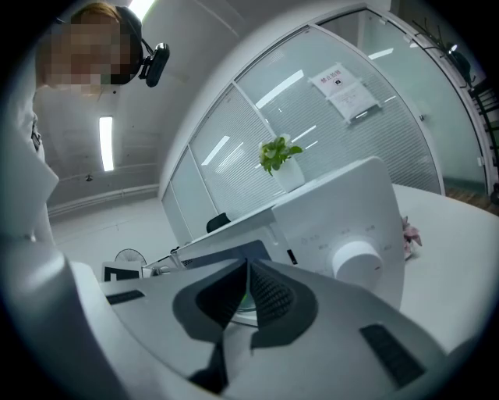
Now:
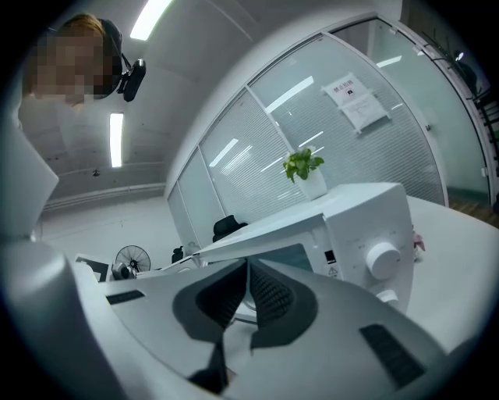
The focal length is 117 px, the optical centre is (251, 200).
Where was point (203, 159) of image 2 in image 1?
[193, 158]
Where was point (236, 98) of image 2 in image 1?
[223, 94]
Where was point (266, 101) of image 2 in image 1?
[254, 96]
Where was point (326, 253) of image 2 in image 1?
[288, 252]
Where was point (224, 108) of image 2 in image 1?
[213, 106]
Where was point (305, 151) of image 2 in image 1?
[277, 140]
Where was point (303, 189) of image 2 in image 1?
[279, 181]
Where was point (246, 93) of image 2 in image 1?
[233, 89]
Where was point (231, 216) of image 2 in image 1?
[224, 214]
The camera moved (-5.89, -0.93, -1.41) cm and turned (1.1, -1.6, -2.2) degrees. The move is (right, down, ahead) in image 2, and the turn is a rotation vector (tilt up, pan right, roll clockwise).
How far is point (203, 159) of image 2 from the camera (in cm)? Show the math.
In image 1: (193, 158)
Lens distortion: too large to triangulate
Depth by eye ≈ 162.3 cm
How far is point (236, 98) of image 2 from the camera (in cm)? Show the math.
In image 1: (223, 94)
Lens distortion: too large to triangulate
Depth by eye ≈ 113.7 cm
